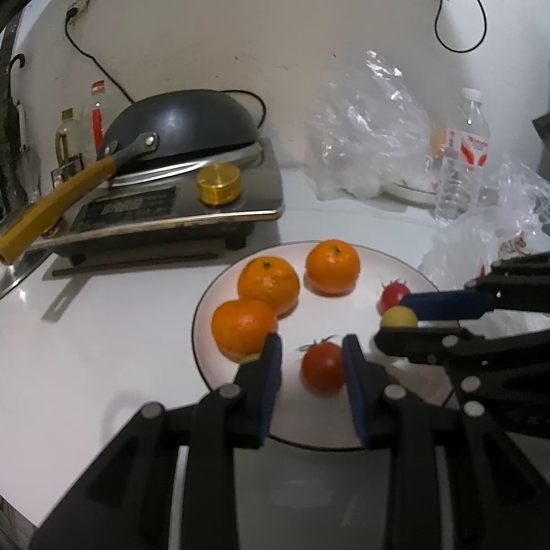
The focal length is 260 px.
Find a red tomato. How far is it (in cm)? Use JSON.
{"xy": [396, 291], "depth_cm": 18.4}
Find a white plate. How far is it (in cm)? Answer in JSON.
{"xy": [310, 421], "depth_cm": 12.5}
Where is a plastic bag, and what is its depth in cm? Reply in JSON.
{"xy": [370, 134], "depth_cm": 32.1}
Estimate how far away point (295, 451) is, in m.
0.12
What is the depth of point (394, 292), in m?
0.18
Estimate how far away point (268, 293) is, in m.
0.17
